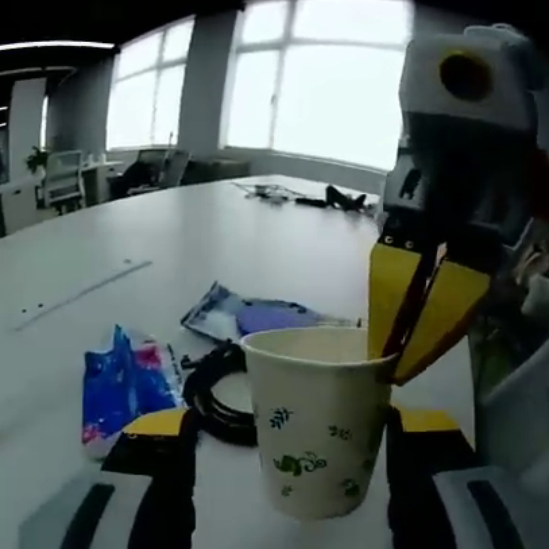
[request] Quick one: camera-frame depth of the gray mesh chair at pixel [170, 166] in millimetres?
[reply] 2033 millimeters.
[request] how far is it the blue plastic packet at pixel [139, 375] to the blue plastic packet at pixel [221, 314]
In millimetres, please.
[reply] 151 millimeters.
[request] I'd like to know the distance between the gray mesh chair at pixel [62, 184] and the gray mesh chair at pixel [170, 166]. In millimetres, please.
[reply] 1393 millimeters.
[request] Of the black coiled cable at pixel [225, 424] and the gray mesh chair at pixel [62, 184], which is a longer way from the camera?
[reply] The gray mesh chair.
